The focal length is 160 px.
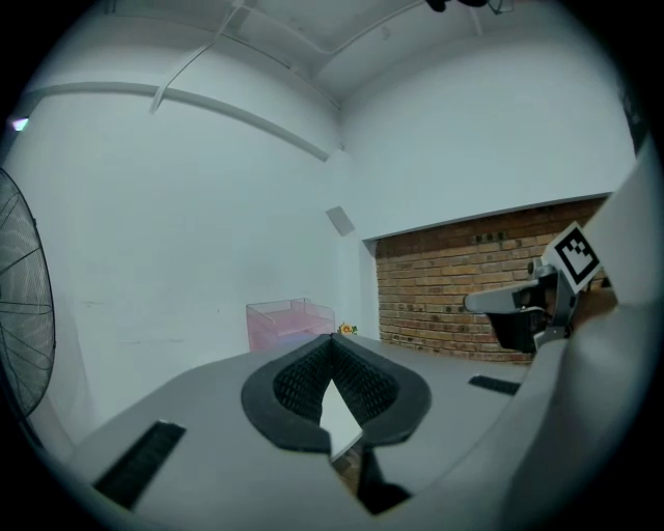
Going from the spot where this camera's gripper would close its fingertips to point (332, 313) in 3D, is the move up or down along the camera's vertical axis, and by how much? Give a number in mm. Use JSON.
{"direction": "down", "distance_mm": 132}

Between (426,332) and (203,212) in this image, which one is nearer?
(203,212)

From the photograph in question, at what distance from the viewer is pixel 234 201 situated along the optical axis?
67.7 cm

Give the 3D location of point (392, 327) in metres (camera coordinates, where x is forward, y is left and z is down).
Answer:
(1.043, -0.458, 0.470)

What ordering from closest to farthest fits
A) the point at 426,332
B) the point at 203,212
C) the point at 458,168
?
the point at 203,212 → the point at 458,168 → the point at 426,332

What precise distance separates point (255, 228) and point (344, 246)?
64.2 centimetres

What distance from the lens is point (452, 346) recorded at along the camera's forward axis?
29.28 inches

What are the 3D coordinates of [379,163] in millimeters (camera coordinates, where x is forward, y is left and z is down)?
(1013, -366, -731)

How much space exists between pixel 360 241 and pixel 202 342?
108.6 cm

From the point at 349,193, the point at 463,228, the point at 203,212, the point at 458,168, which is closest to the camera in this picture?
the point at 203,212

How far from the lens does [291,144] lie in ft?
3.12

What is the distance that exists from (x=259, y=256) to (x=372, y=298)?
0.82 meters

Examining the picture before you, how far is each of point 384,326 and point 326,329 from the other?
74.2 cm

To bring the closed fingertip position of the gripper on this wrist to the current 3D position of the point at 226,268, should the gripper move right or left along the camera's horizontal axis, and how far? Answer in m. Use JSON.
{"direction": "left", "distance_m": 0.468}

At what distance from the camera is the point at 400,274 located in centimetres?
103.8

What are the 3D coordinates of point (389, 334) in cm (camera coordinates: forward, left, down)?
(105.4, -44.3, 53.2)

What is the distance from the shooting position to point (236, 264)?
0.66m

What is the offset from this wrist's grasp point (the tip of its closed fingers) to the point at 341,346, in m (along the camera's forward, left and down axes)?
(-0.016, 0.000, 0.001)

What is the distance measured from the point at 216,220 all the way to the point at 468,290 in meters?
1.37

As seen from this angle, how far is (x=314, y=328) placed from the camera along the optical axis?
0.50m

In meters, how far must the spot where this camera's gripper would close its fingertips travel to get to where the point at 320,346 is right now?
0.02

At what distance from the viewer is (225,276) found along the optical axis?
0.62 metres

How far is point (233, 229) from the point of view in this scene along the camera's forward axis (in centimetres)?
66.8

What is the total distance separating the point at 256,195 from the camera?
0.76m

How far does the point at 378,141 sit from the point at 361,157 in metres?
0.18

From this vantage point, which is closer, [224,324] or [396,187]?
[224,324]

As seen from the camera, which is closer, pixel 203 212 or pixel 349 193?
pixel 203 212
